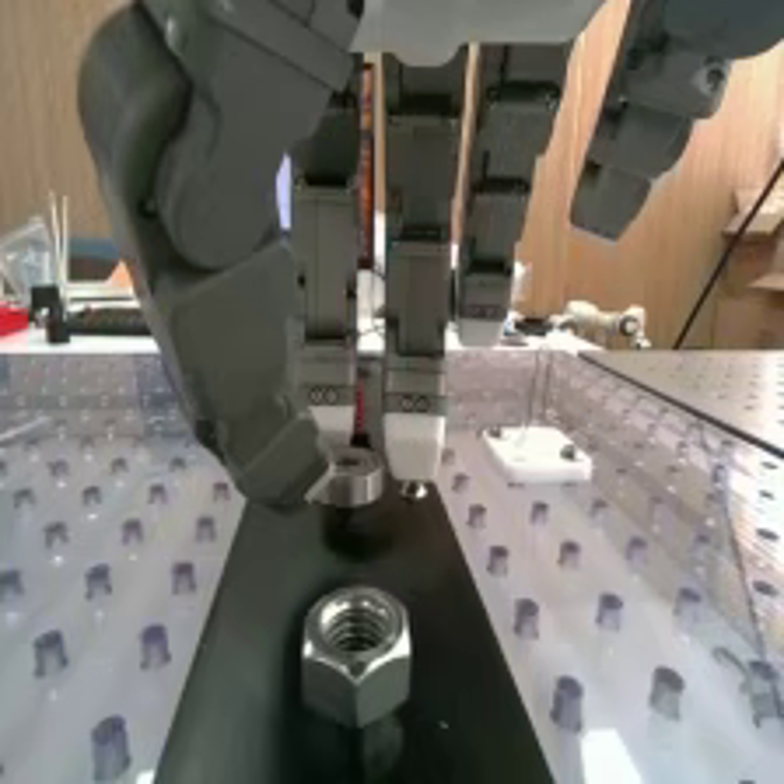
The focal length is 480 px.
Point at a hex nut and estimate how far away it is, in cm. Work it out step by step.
Pixel: (337, 691)
Endpoints: (302, 658), (407, 658)
Apparent size = 407 - 302 = 105 px
Actual size ≈ 1.7 cm
Distance = focal length * actual size / apparent size = 480 * 1.7 / 105 = 7.8 cm
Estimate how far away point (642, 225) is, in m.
2.746
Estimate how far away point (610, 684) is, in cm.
10.9
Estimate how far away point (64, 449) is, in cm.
21.9
